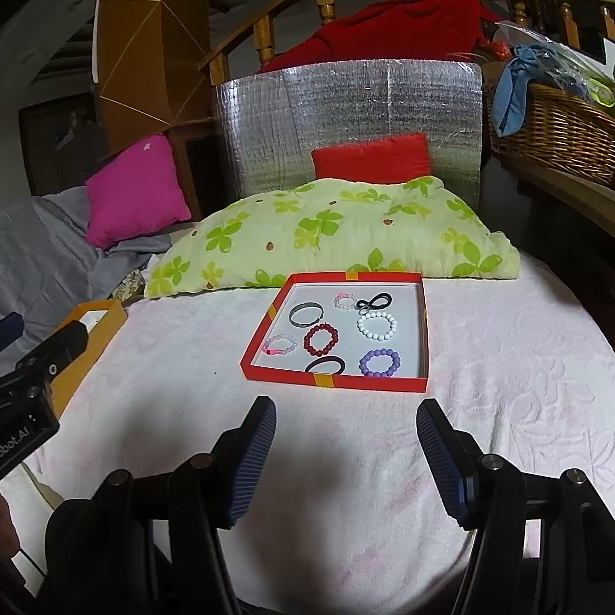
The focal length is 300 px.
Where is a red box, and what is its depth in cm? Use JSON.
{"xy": [255, 372], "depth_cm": 42.2}
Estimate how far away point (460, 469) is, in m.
0.07
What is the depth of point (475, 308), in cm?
52.8
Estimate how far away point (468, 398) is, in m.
0.38
